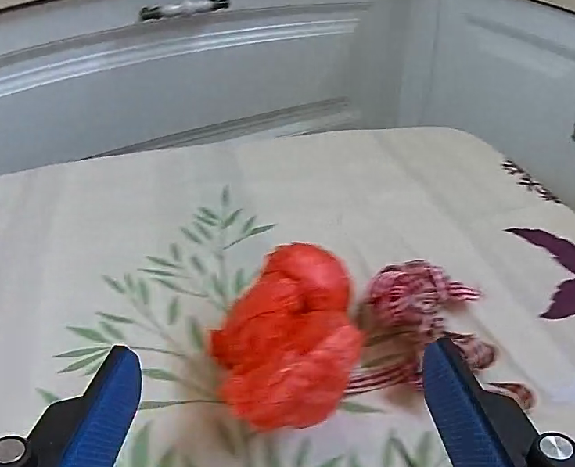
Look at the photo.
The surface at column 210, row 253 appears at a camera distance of 27 cm.
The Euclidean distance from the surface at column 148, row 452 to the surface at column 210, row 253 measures 13 cm.
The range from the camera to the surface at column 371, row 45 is 75 cm.
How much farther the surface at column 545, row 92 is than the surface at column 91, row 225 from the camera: 30 cm.
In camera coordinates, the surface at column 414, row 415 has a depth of 18 cm.
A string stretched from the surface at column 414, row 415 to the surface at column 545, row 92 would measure 59 cm.
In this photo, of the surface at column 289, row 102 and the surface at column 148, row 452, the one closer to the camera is the surface at column 148, row 452.
